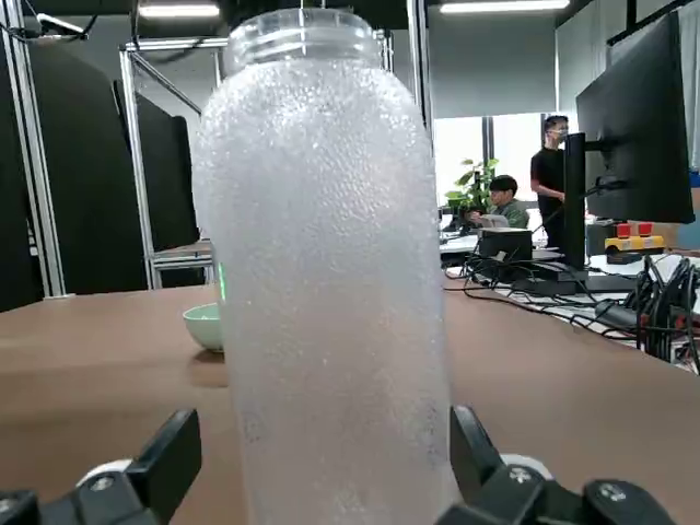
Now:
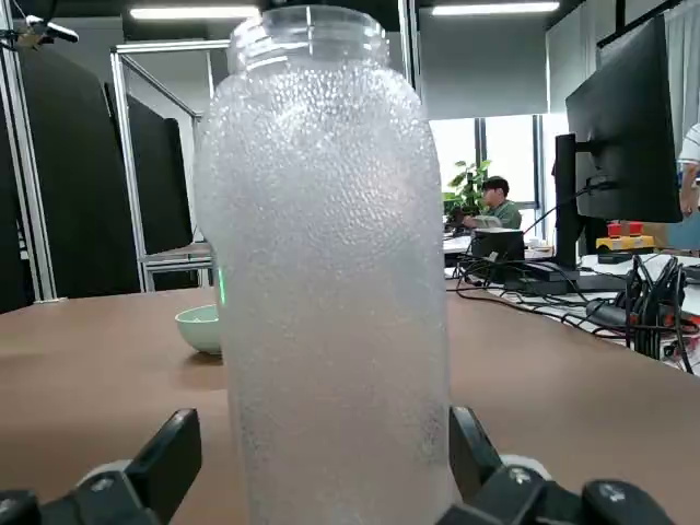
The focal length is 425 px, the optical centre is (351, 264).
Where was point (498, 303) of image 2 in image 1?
[505, 303]
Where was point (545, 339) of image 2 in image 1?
[553, 340]
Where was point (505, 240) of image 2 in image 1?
[513, 239]
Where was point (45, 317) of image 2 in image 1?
[53, 313]
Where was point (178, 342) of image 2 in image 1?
[185, 340]
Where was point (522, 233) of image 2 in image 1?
[530, 233]
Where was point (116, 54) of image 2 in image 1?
[125, 52]
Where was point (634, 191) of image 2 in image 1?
[645, 191]
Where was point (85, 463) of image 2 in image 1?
[88, 458]
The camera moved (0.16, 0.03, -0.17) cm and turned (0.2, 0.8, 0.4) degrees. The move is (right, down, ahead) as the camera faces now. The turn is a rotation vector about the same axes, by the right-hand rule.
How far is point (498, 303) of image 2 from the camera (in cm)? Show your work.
Match in image 1: (505, 303)
Lens distortion: small
Without the rotation = (505, 303) rotated by (-0.2, -0.8, -0.4) degrees = (499, 303)
Shift in x = 499 - 498 = 1 px, too small to triangulate
Depth ≈ 80.3 cm
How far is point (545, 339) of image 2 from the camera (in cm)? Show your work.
Match in image 1: (553, 340)
Lens distortion: small
Without the rotation = (553, 340) rotated by (-0.2, -0.8, -0.4) degrees = (546, 340)
Shift in x = 546 - 545 = 1 px, too small to triangulate
Depth ≈ 56.9 cm
